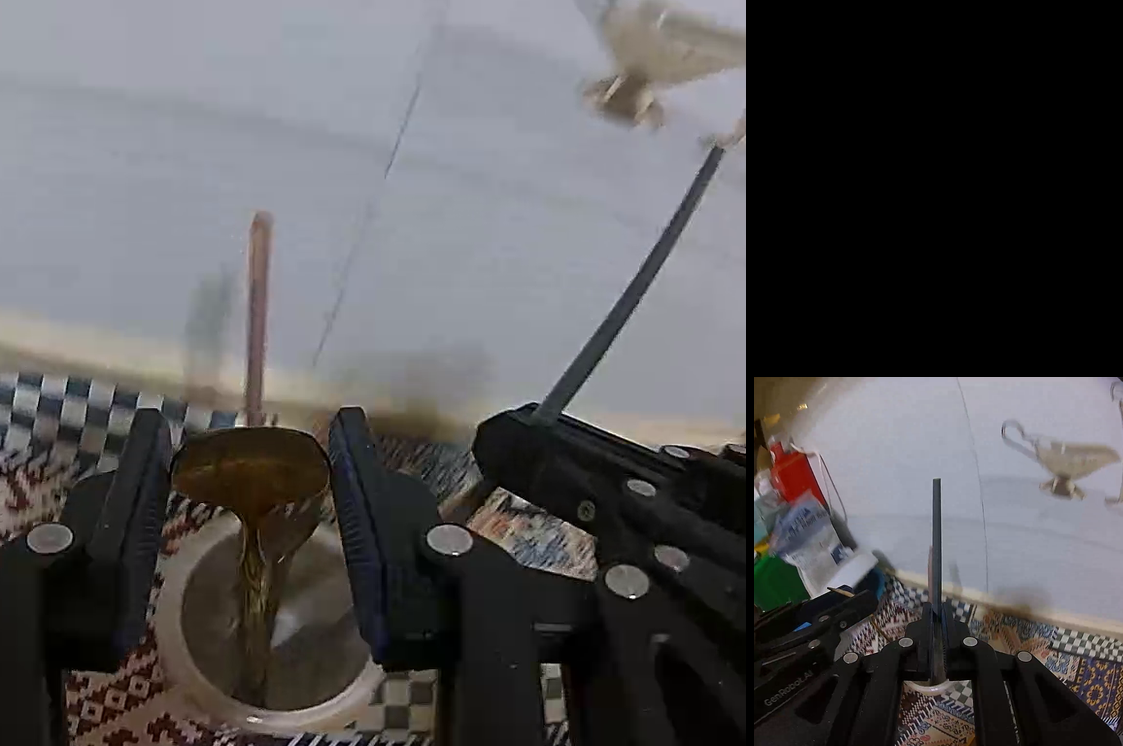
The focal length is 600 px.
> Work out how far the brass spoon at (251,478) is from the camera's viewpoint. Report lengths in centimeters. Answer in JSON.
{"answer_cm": 12.1}
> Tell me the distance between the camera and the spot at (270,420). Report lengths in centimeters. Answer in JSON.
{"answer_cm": 35.6}
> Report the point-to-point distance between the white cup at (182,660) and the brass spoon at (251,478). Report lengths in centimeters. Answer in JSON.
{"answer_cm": 11.8}
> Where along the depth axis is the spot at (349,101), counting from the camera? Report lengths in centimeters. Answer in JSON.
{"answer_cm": 23.0}
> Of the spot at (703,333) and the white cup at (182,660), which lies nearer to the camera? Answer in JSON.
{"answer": "white cup at (182,660)"}
